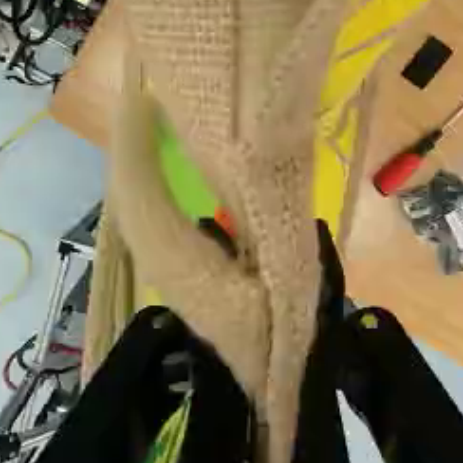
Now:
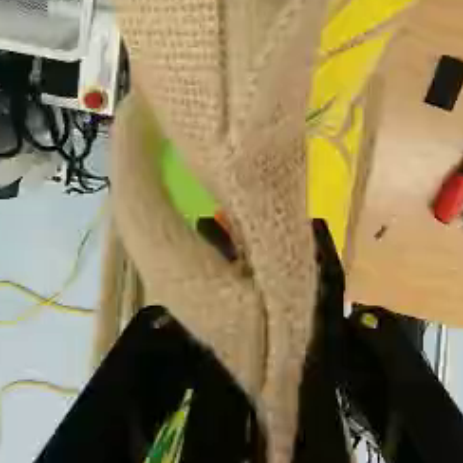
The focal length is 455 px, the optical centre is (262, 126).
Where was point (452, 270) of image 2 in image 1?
[373, 245]
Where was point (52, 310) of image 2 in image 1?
out of view
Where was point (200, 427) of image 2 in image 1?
on the gripper
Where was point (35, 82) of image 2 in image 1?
out of view
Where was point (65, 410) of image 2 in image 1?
out of view
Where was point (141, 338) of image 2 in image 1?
on the gripper
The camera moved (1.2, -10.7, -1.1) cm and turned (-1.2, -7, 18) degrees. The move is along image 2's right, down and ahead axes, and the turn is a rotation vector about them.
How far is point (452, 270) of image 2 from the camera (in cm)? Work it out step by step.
In image 1: (373, 245)
Lens distortion: small
Corrected for the turn = (373, 245) rotated by (1.2, 7, -18) degrees = (464, 189)
Parallax in y = 189 - 270 = -81 px
Pixels from centre = 189 - 126 = 63 px
Depth = (focal length * move down - pixels from centre * move ahead) / parallax = (455 * (-10.7) - 63 * (-1.1)) / (-81) = (-4868.5 - (-69.3)) / (-81) = -4799.2 / (-81) = 59.2 cm
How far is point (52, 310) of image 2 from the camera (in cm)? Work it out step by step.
In image 1: out of view, so can't triangulate
Estimated depth ≈ 139.8 cm
